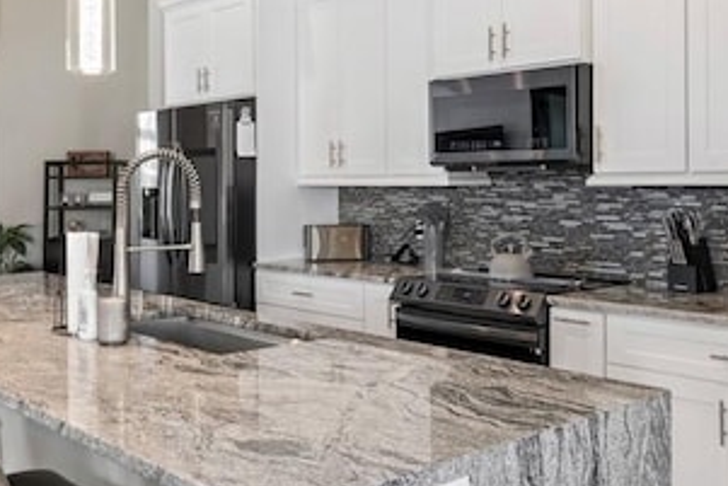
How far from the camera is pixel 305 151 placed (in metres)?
4.96

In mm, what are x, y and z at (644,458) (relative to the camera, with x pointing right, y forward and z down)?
(541, 1843, 415)

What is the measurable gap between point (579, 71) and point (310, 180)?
180 centimetres

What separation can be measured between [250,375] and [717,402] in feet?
5.75

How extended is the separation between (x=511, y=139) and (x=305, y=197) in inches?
63.5

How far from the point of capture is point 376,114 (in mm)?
4579

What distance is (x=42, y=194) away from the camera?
6758 millimetres

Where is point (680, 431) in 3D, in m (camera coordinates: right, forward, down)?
(1.05, 3.16, 0.62)

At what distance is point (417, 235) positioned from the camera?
187 inches

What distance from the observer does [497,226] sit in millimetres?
4414

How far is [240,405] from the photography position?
68.6 inches

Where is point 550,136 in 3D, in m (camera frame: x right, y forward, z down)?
(0.76, 3.70, -0.45)

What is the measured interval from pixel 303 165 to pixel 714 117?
2315mm

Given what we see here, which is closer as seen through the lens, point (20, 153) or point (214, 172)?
point (214, 172)

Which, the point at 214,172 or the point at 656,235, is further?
the point at 214,172

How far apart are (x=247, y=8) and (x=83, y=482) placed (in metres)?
3.12

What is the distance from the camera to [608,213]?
13.0 ft

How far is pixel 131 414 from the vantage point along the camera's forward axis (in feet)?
5.44

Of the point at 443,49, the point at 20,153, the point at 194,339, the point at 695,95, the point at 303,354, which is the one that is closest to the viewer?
the point at 303,354

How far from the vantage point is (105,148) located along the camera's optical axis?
22.8 feet

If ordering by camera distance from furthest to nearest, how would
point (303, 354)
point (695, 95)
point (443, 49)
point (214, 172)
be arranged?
point (214, 172) → point (443, 49) → point (695, 95) → point (303, 354)

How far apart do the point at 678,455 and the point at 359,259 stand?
7.09 feet

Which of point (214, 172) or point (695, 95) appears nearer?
point (695, 95)
